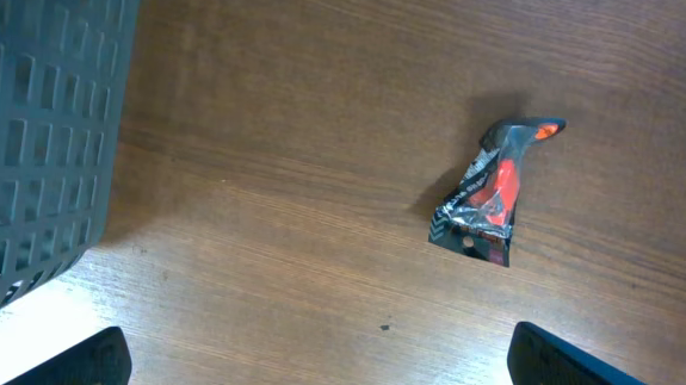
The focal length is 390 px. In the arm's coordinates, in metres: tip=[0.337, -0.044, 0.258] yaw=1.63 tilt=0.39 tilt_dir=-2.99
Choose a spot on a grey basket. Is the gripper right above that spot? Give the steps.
Grey basket: pixel (36, 47)
Spot straight below the gripper: (333, 227)
Gap right in the image ~ -0.173 m
Gap up in the image ~ 0.120 m
Image right, in the arm's axes = (cos(yaw), sin(yaw)) = (cos(1.63), sin(1.63)) = (-0.059, 0.998)
Image up, in the arm's axes = (-sin(yaw), cos(yaw)) = (-0.998, -0.059)
Move = gap right * image right + gap up * image up = -0.173 * (-0.059, 0.998) + 0.120 * (-0.998, -0.059) = (-0.110, -0.180) m
Goal = tip + move = (0.337, -0.044) + (-0.110, -0.180) = (0.227, -0.224) m
Length of the move = sqrt((-0.110)**2 + (-0.180)**2) = 0.211 m
Lined up (within 0.02 m)? 0.211 >= 0.02, so no
